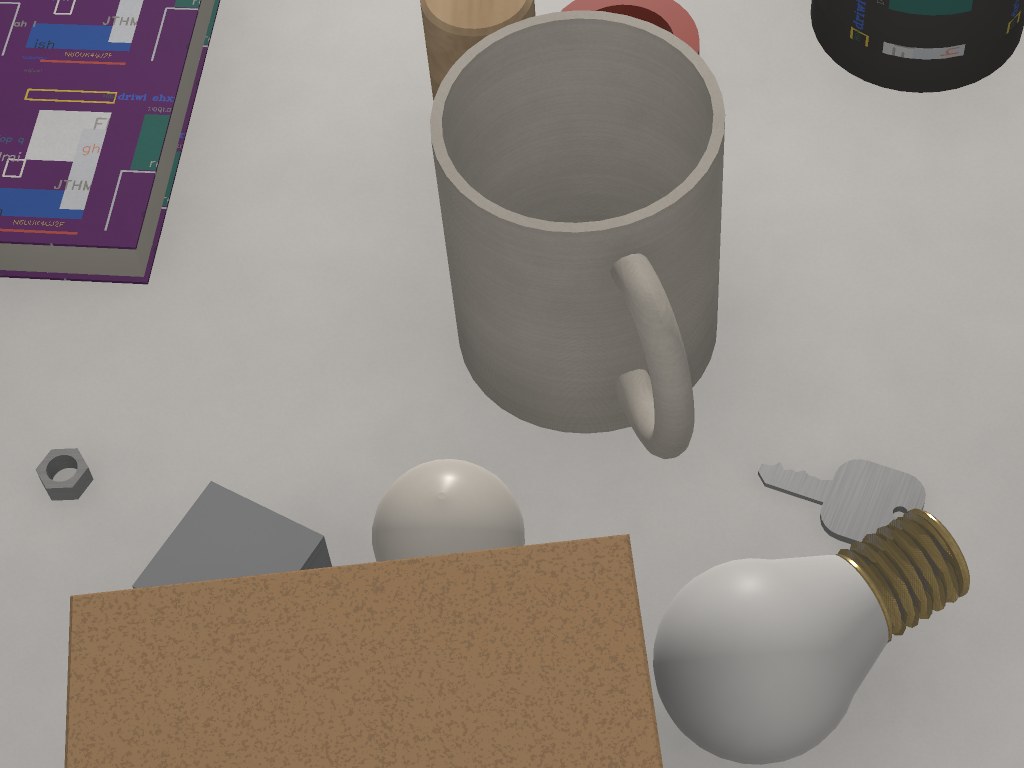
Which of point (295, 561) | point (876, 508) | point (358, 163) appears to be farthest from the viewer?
point (358, 163)

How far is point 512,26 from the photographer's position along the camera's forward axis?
542mm

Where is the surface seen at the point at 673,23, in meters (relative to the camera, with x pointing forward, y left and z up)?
(0.636, -0.050, 0.111)

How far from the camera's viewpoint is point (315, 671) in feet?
1.45

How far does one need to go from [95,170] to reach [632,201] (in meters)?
0.16

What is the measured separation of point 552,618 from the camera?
0.45m

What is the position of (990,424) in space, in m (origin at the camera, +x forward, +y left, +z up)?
(0.569, -0.132, -0.011)

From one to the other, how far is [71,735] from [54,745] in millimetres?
99

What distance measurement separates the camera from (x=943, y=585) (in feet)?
1.67

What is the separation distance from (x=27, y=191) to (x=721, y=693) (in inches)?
10.54

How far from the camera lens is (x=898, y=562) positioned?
508 mm

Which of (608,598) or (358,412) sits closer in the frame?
(608,598)

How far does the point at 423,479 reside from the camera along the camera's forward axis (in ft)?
1.72

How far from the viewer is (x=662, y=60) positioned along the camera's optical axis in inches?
21.39

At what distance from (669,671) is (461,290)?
123 millimetres

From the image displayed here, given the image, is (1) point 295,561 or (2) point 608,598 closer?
(2) point 608,598

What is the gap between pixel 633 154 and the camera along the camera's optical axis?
0.58 m
